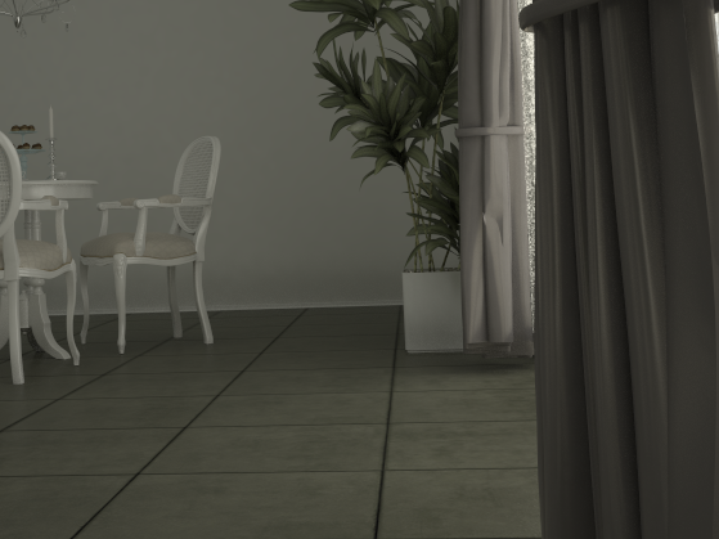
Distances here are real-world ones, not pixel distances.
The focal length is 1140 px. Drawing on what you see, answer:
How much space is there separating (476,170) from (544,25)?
107 inches

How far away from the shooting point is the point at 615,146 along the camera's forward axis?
1.62 metres

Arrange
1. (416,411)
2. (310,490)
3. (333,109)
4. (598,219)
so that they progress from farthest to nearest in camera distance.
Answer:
(333,109) > (416,411) > (310,490) > (598,219)

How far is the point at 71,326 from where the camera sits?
5.01 meters

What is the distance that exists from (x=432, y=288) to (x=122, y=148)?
132 inches

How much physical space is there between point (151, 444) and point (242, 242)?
446 cm

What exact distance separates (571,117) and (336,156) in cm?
595

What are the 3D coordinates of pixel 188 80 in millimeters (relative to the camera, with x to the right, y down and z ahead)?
(-1168, -1287, 7628)

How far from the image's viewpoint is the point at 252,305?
303 inches

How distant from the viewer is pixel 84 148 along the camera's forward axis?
7684 millimetres

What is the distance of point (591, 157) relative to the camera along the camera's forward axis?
1.66 metres

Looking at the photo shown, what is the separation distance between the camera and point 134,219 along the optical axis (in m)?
7.70

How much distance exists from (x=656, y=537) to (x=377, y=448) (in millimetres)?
1564

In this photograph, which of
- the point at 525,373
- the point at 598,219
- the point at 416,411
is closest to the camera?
the point at 598,219

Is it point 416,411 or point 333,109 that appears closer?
point 416,411

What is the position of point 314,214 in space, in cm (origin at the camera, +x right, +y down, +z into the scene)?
(-30, -37, 764)

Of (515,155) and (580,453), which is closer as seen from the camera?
(580,453)

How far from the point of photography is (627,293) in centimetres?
163

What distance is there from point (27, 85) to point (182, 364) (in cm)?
353

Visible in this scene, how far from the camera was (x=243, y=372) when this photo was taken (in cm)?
467

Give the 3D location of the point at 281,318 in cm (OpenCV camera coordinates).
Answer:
(-48, 29, 697)

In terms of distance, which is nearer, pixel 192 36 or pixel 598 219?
pixel 598 219

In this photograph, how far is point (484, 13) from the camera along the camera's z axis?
13.4 feet
